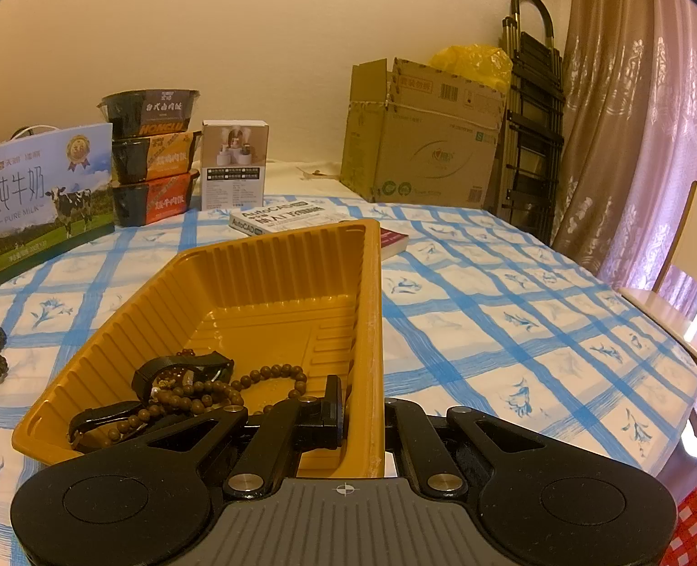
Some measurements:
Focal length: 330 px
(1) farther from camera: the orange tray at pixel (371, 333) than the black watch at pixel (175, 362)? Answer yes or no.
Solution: no
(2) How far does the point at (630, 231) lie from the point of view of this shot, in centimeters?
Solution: about 109.1cm
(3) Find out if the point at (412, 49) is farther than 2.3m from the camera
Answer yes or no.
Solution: no
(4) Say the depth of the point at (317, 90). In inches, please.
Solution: about 44.3in
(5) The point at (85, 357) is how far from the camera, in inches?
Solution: about 6.4in
